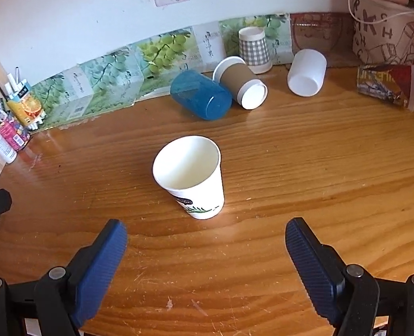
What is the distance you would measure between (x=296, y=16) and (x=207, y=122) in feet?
1.04

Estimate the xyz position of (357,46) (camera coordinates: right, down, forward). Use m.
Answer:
(0.349, -0.276, 0.436)

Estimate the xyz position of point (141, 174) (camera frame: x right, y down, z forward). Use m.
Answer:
(-0.102, 0.010, 0.372)

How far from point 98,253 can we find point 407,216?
1.068ft

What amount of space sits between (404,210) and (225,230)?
9.19 inches

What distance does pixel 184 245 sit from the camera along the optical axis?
28.4cm

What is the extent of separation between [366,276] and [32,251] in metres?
0.44

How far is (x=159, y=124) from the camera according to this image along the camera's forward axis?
43.9cm

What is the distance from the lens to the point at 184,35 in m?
0.48

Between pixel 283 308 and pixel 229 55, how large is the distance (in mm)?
507

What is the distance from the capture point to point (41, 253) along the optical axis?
1.030 ft

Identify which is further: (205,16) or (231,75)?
(205,16)

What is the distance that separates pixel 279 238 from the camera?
262 mm

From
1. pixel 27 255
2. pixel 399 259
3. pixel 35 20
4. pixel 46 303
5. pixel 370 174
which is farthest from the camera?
pixel 35 20

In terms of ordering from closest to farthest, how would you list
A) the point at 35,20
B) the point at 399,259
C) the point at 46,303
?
the point at 46,303 < the point at 399,259 < the point at 35,20

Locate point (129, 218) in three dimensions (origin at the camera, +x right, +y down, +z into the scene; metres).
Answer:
(-0.108, 0.071, 0.325)

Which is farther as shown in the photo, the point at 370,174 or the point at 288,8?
the point at 288,8

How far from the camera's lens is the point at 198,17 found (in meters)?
0.45

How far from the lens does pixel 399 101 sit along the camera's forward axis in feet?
1.01

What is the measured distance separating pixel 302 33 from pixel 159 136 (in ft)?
1.28

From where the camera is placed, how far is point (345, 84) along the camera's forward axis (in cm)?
39.7

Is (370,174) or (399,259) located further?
(370,174)

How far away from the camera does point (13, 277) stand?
0.29 meters
